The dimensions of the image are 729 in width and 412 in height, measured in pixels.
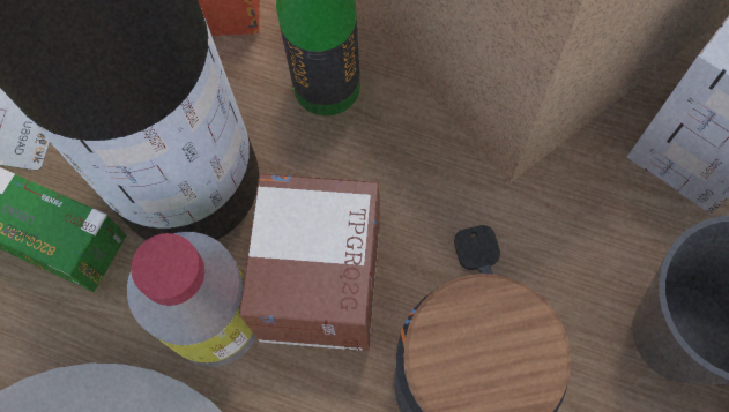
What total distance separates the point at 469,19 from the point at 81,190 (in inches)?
10.09

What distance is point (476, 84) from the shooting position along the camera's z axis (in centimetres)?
44.8

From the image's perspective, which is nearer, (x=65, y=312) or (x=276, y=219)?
(x=276, y=219)

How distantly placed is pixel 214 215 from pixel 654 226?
256 mm

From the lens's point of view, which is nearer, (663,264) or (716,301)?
(663,264)

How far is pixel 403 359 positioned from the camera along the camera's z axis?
0.370m

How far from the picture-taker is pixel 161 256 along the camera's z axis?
36.7 centimetres

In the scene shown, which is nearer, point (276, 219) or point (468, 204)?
point (276, 219)

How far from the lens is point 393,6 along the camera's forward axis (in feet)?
1.566

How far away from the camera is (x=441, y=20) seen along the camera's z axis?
0.433 meters

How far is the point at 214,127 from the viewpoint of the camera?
0.388 m

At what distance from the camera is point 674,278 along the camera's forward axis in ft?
1.490

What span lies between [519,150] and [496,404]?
6.15 inches

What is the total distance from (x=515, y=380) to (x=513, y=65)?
0.488 feet

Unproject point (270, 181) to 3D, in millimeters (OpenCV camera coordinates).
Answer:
(-48, -12, 422)

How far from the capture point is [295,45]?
44.1 cm

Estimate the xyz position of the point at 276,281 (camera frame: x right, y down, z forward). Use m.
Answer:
(-0.043, 0.037, 0.404)

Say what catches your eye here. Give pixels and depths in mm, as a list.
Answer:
- bottle (318, 23): 420 mm
- jar (481, 366): 360 mm
- box (312, 262): 407 mm
